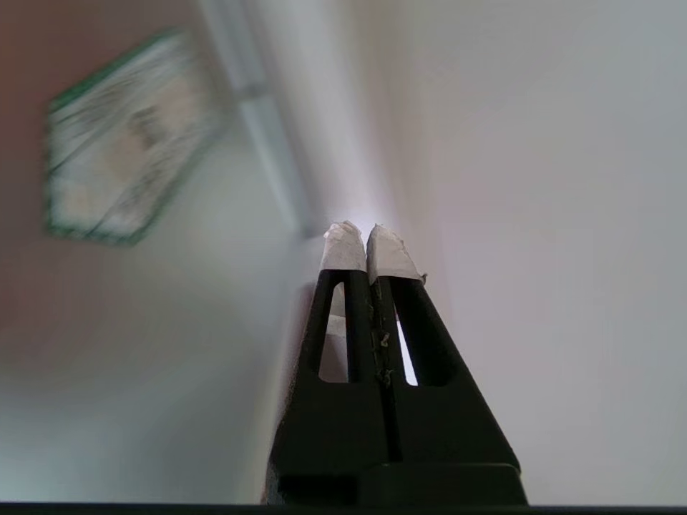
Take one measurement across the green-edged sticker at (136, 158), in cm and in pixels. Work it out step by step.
True span ≈ 14.4 cm
Opposite edges: (86, 79), (165, 204)
Apparent span = sqrt((165 - 86)^2 + (204 - 79)^2) = 148 px
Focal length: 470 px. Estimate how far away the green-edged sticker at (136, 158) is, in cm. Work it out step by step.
Distance from the camera = focal length * true span / apparent span = 470 * 14.4 / 148 = 45.7 cm
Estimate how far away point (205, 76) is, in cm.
53.4
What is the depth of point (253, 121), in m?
0.610
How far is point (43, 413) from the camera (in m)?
0.422
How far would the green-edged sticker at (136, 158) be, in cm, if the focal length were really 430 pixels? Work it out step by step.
Distance from the camera = focal length * true span / apparent span = 430 * 14.4 / 148 = 41.8 cm
